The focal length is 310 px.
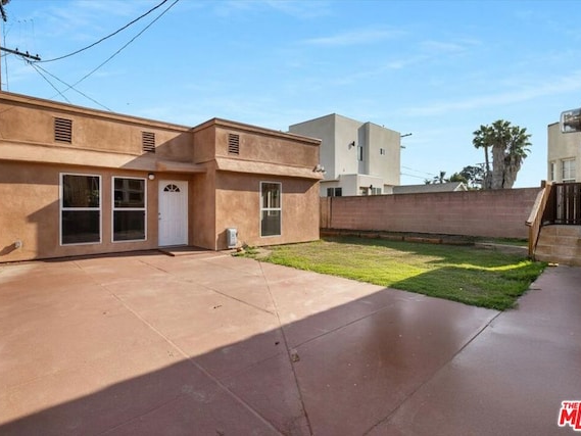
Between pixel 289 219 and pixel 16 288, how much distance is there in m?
8.31

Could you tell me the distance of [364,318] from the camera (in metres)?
4.05

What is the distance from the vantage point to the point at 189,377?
103 inches

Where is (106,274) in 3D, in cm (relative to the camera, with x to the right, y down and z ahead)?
(-387, 118, 647)

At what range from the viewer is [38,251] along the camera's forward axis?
25.9 ft

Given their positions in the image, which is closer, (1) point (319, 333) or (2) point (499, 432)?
(2) point (499, 432)

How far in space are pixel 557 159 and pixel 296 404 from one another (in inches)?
798

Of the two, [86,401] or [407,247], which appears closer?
[86,401]

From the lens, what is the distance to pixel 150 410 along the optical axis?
7.16 feet

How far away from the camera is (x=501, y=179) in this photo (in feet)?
88.9

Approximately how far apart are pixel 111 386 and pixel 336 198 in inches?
597

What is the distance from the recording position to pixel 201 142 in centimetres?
1025

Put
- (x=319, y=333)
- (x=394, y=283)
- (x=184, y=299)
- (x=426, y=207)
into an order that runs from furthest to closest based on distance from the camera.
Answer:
(x=426, y=207) → (x=394, y=283) → (x=184, y=299) → (x=319, y=333)

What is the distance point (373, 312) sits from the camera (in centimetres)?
423

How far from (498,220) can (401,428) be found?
12.1 meters

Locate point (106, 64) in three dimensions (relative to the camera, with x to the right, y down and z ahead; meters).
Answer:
(-6.15, -5.13, 10.28)

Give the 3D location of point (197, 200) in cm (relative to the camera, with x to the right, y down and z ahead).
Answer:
(-314, -59, 1044)

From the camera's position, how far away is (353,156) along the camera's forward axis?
90.1ft

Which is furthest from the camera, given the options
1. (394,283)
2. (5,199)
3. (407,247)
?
(407,247)

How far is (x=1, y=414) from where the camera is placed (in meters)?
2.13

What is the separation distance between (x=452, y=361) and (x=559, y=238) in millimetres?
7392

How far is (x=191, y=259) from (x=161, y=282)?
2451 mm

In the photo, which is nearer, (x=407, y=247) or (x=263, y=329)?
(x=263, y=329)
